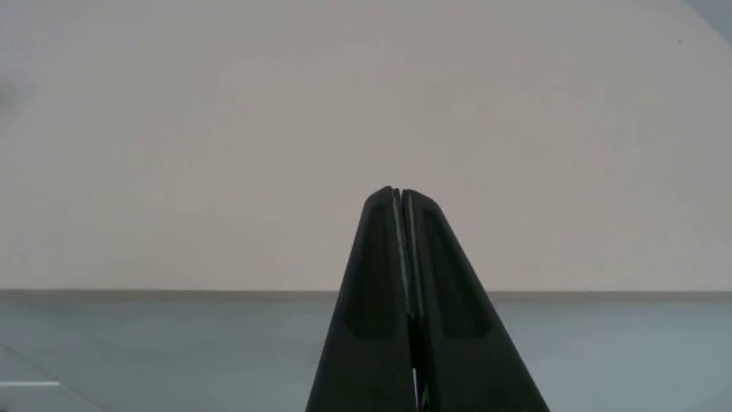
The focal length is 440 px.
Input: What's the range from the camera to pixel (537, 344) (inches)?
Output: 14.5 inches
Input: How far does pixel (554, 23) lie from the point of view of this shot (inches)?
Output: 22.0 inches
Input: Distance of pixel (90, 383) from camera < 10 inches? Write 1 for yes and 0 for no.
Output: 0
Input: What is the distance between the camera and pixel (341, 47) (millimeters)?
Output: 511 millimeters
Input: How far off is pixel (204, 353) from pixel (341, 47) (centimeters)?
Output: 36.1 centimeters
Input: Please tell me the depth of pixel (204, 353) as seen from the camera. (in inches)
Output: 16.3 inches
